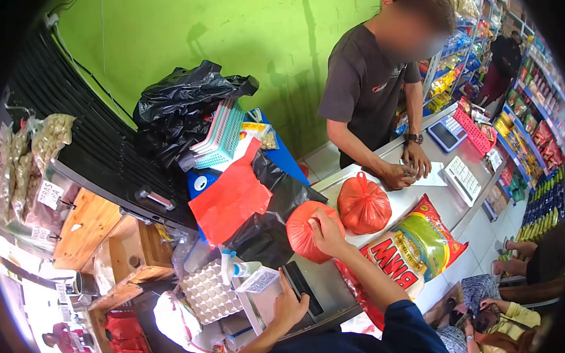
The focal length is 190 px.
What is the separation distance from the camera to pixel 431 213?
45.8cm

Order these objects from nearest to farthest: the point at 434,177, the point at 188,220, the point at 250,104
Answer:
the point at 434,177
the point at 188,220
the point at 250,104

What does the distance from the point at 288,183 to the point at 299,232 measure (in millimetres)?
197

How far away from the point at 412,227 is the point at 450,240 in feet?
0.438

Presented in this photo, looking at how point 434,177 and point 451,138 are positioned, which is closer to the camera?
point 434,177

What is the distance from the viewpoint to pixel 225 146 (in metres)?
0.685

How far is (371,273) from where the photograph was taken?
36.5 cm

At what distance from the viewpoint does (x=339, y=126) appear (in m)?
0.623

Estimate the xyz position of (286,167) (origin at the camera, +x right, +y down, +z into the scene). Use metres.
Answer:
(0.016, -0.036, 0.748)

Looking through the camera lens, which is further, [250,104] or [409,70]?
[250,104]

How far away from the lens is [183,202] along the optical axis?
2.786ft

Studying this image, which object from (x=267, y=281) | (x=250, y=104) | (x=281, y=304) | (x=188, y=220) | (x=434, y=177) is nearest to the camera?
(x=281, y=304)

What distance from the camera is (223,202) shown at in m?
0.689

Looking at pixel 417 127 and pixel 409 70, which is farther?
pixel 417 127

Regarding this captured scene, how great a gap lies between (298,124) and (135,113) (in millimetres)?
1038

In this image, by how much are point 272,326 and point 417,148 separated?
754 millimetres

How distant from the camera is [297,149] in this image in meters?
1.547

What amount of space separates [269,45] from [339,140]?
1.928 ft

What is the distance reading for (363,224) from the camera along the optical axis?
0.521 m

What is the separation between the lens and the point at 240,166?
725 millimetres

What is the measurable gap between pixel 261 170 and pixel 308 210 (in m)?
0.217

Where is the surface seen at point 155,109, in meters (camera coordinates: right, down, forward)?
(-0.435, -0.236, 0.532)

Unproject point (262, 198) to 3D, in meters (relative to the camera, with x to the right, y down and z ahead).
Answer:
(-0.067, 0.072, 0.646)
